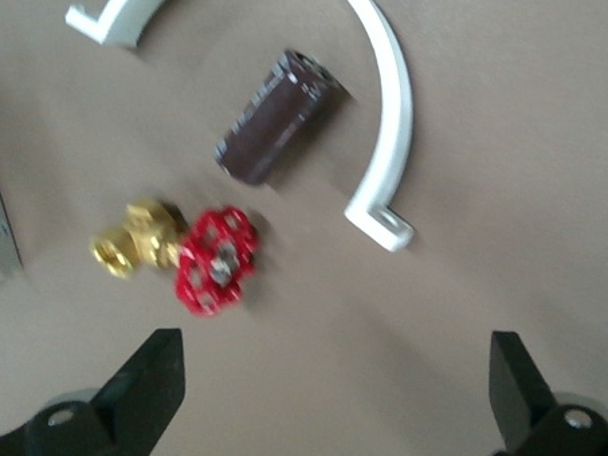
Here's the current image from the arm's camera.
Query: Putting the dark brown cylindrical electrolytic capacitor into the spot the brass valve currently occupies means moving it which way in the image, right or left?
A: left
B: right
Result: A
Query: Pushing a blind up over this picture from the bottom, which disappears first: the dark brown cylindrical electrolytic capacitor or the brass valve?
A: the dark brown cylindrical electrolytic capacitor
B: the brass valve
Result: B
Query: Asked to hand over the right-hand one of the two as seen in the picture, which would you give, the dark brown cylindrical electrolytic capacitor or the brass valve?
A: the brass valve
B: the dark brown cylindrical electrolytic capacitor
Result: B
